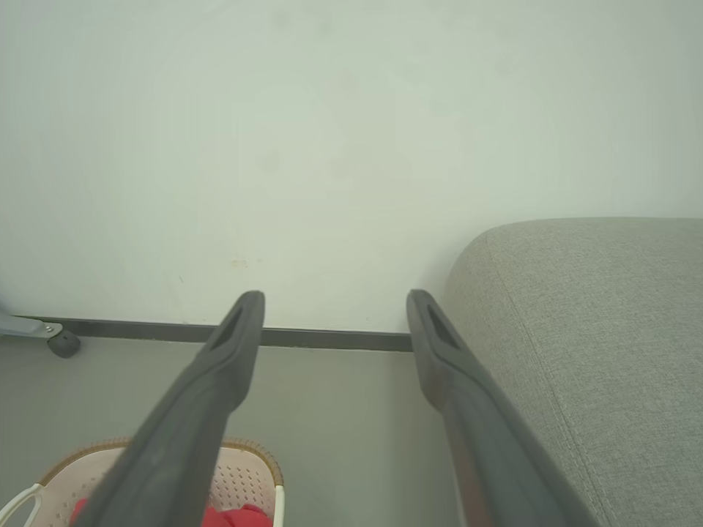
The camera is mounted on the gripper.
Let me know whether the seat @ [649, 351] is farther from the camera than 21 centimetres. Yes.
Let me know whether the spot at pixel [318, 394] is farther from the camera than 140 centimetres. No.
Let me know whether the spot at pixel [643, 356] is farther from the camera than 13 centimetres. Yes.
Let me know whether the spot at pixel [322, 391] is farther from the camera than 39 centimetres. Yes.
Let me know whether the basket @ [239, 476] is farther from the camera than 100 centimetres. No.
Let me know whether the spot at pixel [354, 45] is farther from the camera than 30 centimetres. Yes.
